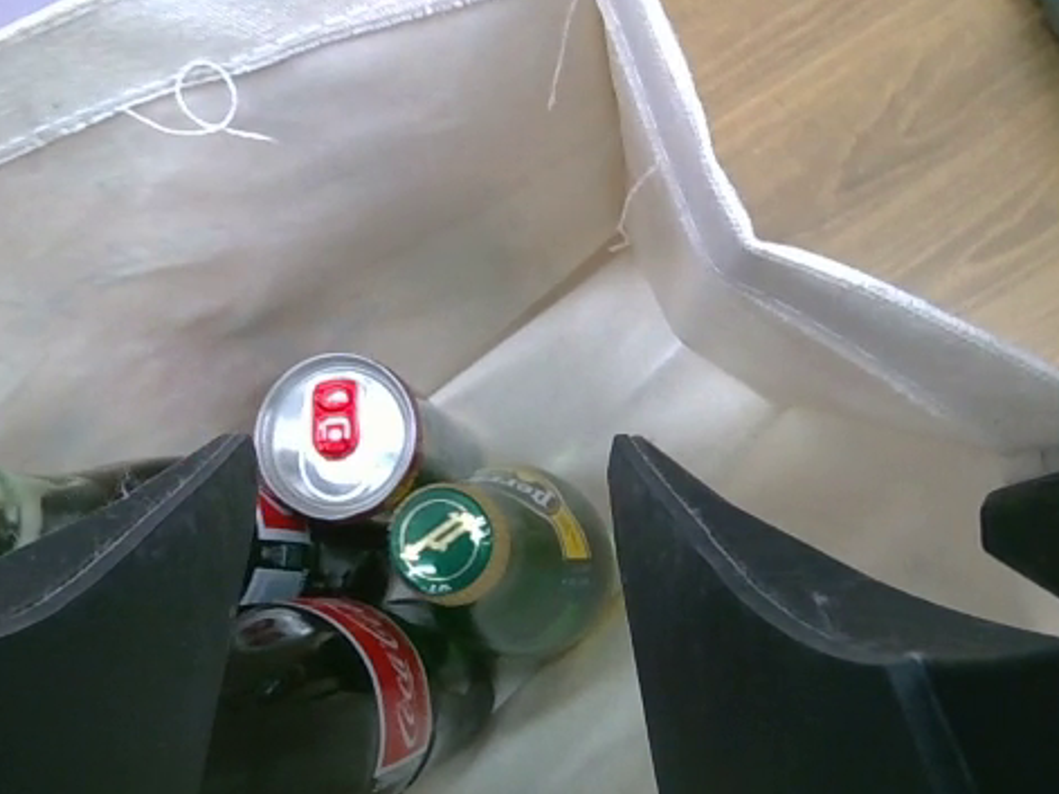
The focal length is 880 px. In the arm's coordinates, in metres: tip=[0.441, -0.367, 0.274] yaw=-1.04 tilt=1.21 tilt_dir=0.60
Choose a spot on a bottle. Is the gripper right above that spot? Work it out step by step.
Bottle: at (345, 696)
Spot straight below the gripper: (489, 509)
Error right in the picture ~ -0.036 m
Error up in the picture ~ -0.042 m
Picture right, in the arm's axes = (cos(yaw), sin(yaw)) = (cos(-1.04), sin(-1.04)) = (0.506, -0.862)
Picture up, in the arm's axes = (-sin(yaw), cos(yaw)) = (0.862, 0.506)
Move = error right * picture right + error up * picture up = -0.036 * (0.506, -0.862) + (-0.042) * (0.862, 0.506) = (-0.054, 0.010) m
Target = tip + move = (0.441, -0.367) + (-0.054, 0.010) = (0.387, -0.357) m
Distance to move = sqrt((-0.054)**2 + 0.010**2) = 0.055 m
Lined up (within 0.02 m)? 0.055 >= 0.02, so no
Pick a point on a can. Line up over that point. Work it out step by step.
Can: at (345, 437)
Spot straight below the gripper: (489, 509)
Error right in the picture ~ -0.053 m
Error up in the picture ~ 0.031 m
Picture right, in the arm's axes = (cos(yaw), sin(yaw)) = (cos(-1.04), sin(-1.04)) = (0.506, -0.862)
Picture up, in the arm's axes = (-sin(yaw), cos(yaw)) = (0.862, 0.506)
Move = error right * picture right + error up * picture up = -0.053 * (0.506, -0.862) + 0.031 * (0.862, 0.506) = (0.000, 0.061) m
Target = tip + move = (0.441, -0.367) + (0.000, 0.061) = (0.441, -0.306) m
Distance to move = sqrt(0.000**2 + 0.061**2) = 0.061 m
Lined up to begin with (within 0.02 m)? 0.061 >= 0.02, so no
